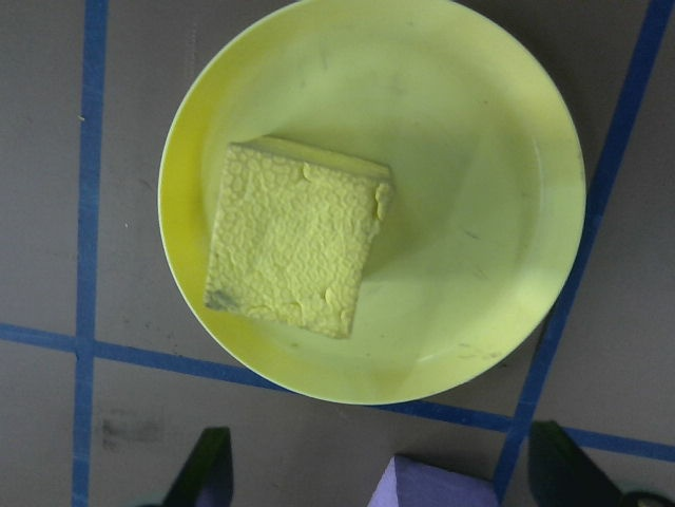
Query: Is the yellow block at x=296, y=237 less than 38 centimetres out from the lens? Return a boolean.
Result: true
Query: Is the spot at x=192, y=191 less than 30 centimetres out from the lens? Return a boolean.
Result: true
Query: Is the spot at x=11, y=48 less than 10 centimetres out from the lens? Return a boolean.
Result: false
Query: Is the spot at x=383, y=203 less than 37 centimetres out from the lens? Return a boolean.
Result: true
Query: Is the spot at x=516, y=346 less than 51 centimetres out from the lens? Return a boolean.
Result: true
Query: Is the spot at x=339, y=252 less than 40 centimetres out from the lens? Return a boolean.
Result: true
